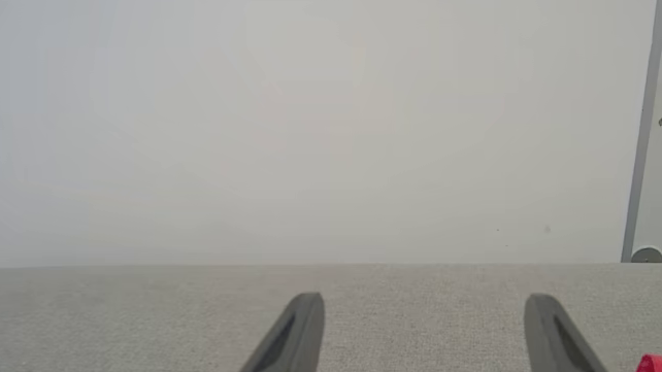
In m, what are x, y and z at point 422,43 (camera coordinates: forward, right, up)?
(0.608, 0.107, 0.164)

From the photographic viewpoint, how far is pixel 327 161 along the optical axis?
2.225 feet

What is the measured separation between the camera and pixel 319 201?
0.697 meters

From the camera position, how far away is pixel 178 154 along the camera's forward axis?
723 mm

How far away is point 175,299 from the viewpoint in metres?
0.480

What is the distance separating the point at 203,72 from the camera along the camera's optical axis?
0.682 metres

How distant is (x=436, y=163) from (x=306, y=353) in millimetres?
570

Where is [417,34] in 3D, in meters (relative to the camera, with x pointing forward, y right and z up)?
(0.606, 0.100, 0.173)

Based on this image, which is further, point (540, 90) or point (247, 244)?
point (247, 244)

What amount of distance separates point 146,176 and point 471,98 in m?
0.441

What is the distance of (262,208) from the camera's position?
720 millimetres

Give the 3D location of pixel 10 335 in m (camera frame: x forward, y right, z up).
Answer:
(0.459, -0.264, -0.126)

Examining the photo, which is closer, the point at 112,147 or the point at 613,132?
the point at 613,132

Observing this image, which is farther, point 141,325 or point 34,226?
point 34,226

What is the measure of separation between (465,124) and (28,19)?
1.785 feet

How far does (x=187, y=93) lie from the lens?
0.695 m

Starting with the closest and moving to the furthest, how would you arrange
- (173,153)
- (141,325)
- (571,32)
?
(141,325)
(571,32)
(173,153)

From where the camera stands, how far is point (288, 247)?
73.0cm

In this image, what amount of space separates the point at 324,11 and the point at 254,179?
22.8 centimetres

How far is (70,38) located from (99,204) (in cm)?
21.4

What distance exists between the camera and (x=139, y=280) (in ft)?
1.777

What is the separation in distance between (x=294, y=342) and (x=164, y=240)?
716 millimetres

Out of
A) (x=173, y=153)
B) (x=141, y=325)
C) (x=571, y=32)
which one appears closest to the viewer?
(x=141, y=325)
